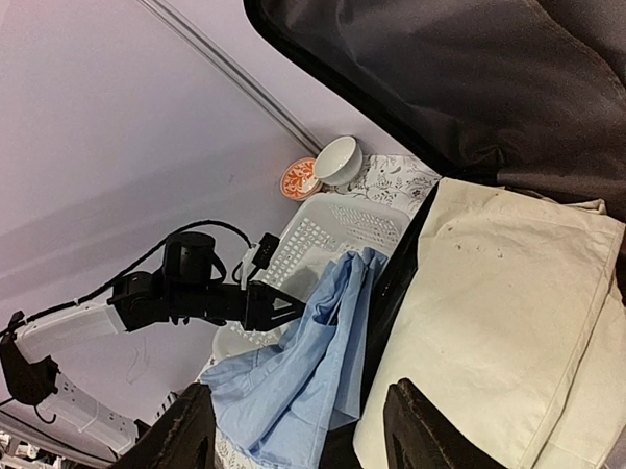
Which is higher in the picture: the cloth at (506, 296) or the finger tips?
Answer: The cloth at (506, 296).
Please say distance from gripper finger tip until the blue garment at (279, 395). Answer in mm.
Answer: About 316 millimetres.
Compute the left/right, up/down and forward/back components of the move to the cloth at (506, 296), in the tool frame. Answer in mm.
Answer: Right by 189 millimetres / down by 94 millimetres / forward by 154 millimetres.
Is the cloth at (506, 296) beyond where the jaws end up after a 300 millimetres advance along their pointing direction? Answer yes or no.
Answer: No.
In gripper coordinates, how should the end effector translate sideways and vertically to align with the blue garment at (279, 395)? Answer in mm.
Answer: Left by 18 millimetres / down by 254 millimetres.
